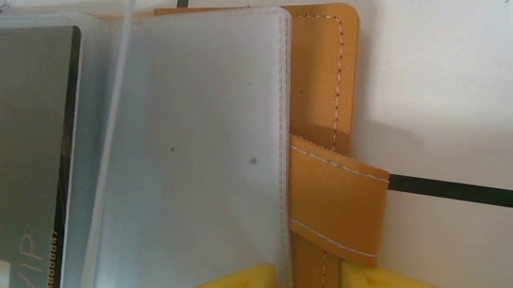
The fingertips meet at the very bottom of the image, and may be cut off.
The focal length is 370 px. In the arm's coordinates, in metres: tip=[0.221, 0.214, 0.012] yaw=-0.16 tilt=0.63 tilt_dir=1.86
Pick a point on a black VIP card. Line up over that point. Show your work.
Black VIP card: at (39, 56)
Going straight down, the gripper lands at: (309, 282)
Error right in the image ≈ -0.075 m
Error up in the image ≈ 0.062 m
Image right, in the arm's axes = (cos(yaw), sin(yaw)) = (cos(-0.16), sin(-0.16)) = (0.987, -0.159)
Image up, in the arm's axes = (-sin(yaw), cos(yaw)) = (0.159, 0.987)
Move = error right × image right + error up × image up = -0.075 × (0.987, -0.159) + 0.062 × (0.159, 0.987) = (-0.064, 0.073) m
Goal = tip + move = (0.221, 0.214) + (-0.064, 0.073) = (0.157, 0.287) m
Distance to move = √((-0.064)² + 0.073²) = 0.097 m
Lined up before the move (within 0.02 m)? 0.097 ≥ 0.02, so no
